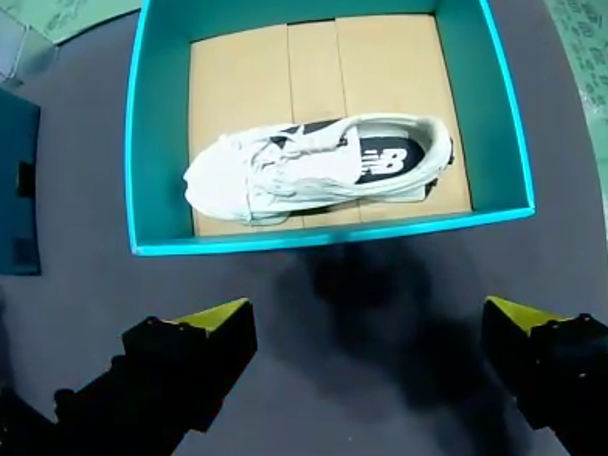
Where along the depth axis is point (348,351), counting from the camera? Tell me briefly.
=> It's roughly 39.5cm from the lens.
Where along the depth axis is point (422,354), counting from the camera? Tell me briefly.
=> It's roughly 38.4cm from the lens.
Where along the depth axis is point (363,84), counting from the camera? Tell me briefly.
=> It's roughly 38.1cm from the lens.
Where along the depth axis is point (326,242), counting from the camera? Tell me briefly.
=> It's roughly 26.0cm from the lens.
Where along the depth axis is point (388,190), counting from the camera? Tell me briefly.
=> It's roughly 29.5cm from the lens.
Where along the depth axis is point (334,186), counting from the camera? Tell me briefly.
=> It's roughly 28.7cm from the lens.
